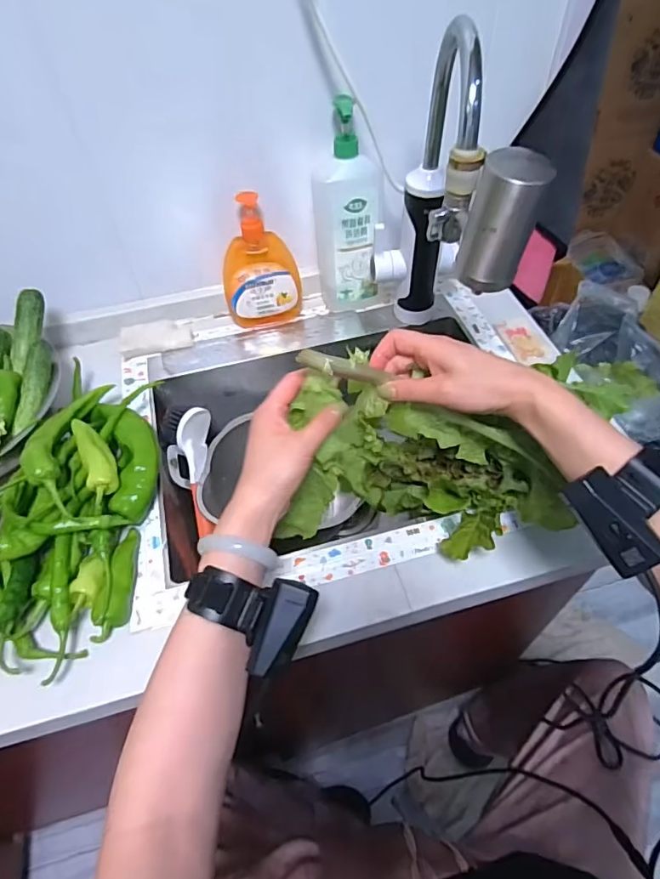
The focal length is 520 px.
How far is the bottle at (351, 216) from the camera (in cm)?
69.6
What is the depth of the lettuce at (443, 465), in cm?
49.5
